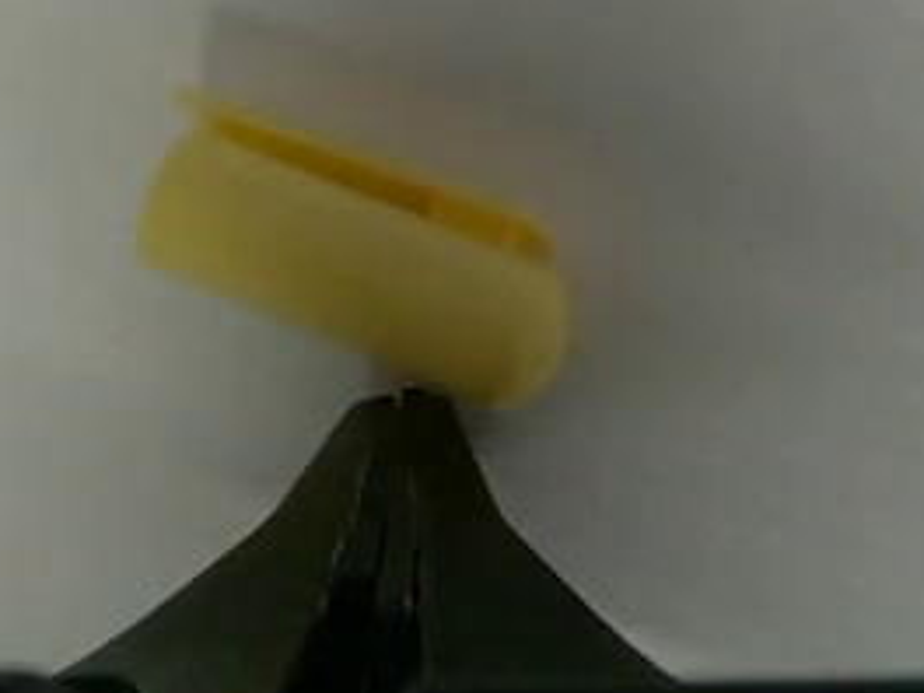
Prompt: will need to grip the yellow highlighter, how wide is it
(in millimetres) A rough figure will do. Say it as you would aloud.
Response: nineteen millimetres

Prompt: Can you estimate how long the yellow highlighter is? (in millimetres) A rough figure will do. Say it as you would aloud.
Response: forty-two millimetres

